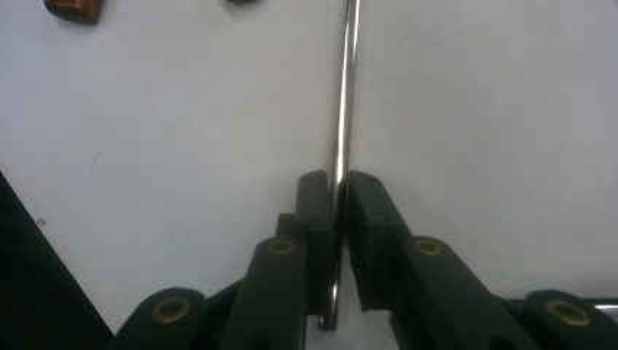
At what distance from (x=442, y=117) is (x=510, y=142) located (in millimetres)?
26

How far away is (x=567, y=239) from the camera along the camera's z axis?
0.110 m

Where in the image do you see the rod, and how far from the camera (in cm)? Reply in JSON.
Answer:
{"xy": [349, 88], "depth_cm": 11.9}

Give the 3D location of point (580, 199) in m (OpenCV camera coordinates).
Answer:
(0.097, 0.008, 0.112)

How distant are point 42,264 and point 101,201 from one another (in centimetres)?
2.9

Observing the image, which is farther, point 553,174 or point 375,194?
point 553,174

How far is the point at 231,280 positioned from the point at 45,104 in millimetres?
98

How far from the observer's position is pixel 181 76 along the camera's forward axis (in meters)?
0.121

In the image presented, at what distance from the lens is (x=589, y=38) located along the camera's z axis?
0.393ft

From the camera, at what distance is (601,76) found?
118mm

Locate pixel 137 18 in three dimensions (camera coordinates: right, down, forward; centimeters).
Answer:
(-6.7, -6.3, 12.4)

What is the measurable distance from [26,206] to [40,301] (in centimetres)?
3.4

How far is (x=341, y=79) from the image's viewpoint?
0.392 feet

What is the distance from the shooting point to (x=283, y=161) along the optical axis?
0.379ft

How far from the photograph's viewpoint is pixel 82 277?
111 mm

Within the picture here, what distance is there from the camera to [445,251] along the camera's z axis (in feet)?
0.223

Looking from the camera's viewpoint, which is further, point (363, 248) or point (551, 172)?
point (551, 172)

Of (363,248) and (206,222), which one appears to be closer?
(363,248)
